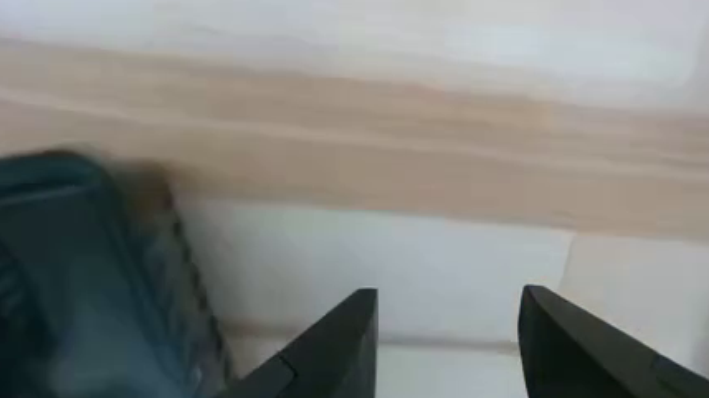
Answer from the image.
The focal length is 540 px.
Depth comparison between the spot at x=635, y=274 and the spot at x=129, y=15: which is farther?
The spot at x=635, y=274
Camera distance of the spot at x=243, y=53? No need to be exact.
143 mm
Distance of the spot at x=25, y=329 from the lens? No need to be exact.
156 mm
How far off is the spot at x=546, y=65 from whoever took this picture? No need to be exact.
144 mm
